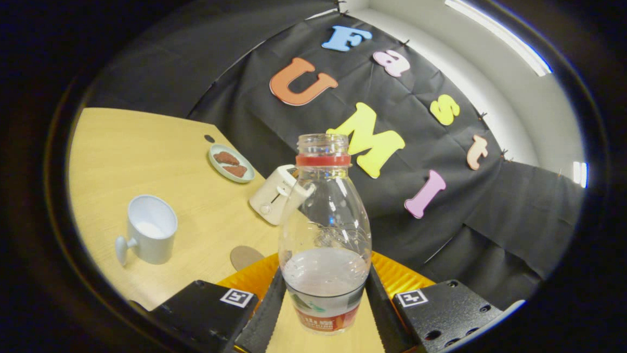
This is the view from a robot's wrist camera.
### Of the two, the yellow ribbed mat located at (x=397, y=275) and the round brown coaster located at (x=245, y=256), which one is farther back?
The round brown coaster

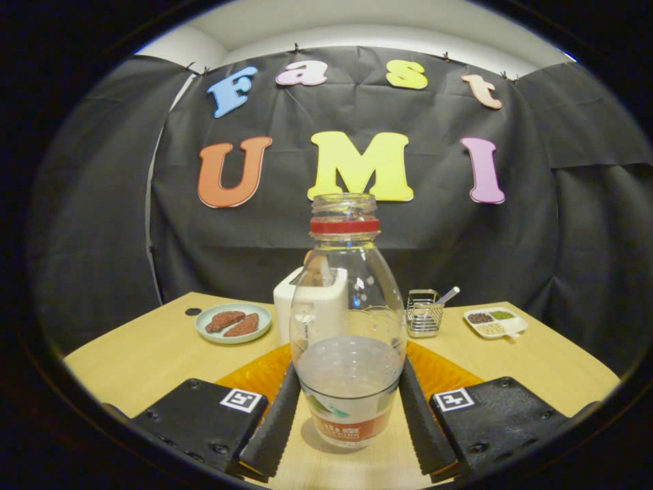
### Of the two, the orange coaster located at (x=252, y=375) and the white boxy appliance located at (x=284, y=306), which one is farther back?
The white boxy appliance

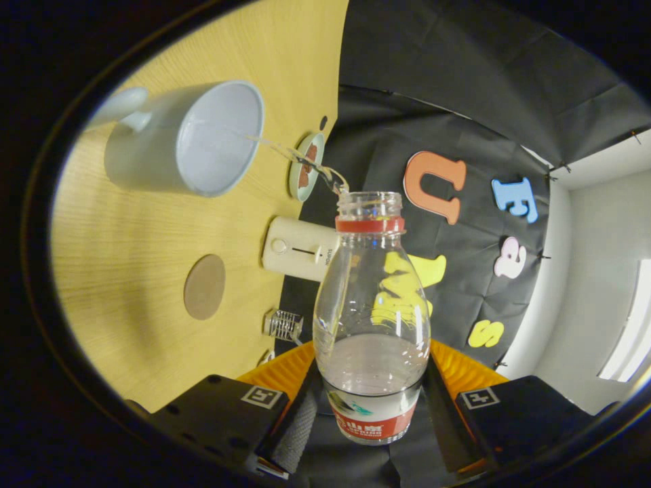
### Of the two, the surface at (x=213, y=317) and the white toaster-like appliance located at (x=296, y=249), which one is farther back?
The white toaster-like appliance located at (x=296, y=249)

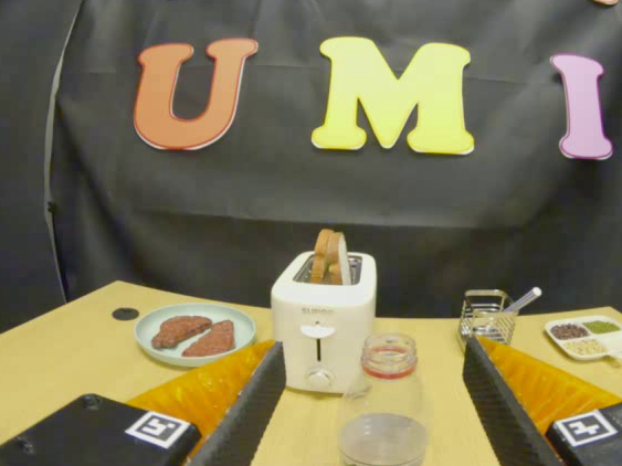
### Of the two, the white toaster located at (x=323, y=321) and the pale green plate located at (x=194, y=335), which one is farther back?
The pale green plate

